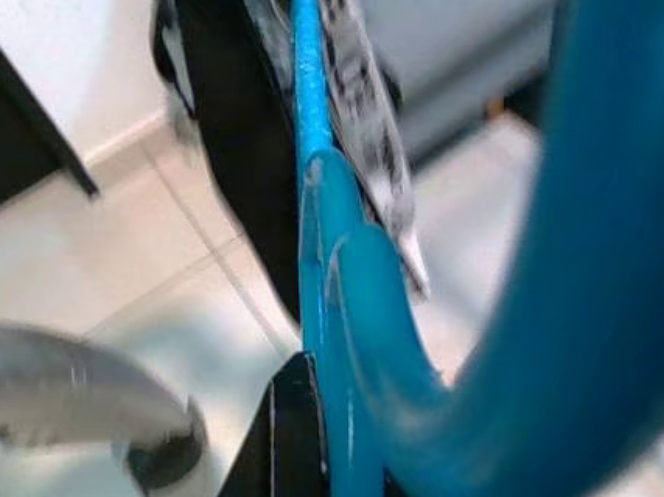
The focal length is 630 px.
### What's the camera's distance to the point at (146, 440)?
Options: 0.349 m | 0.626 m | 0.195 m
0.626 m

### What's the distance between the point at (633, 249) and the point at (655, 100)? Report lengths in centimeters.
1.3 cm.

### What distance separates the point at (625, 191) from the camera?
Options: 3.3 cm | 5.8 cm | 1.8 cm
5.8 cm

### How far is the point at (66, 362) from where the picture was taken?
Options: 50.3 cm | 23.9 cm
50.3 cm

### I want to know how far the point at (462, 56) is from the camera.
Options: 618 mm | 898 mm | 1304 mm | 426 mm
898 mm

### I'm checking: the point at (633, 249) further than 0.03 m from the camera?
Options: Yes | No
Yes

